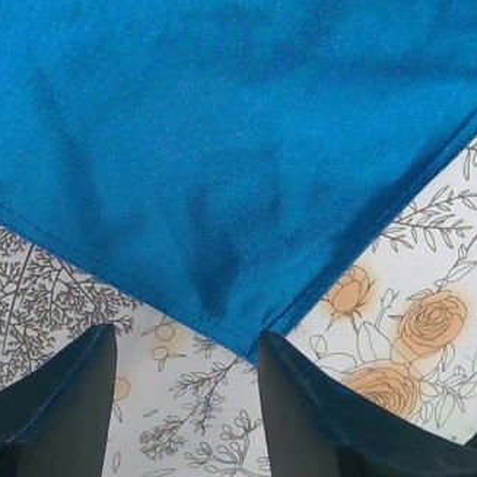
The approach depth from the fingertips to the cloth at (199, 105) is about 6.4 cm.
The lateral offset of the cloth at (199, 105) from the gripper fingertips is 0.4 cm right.
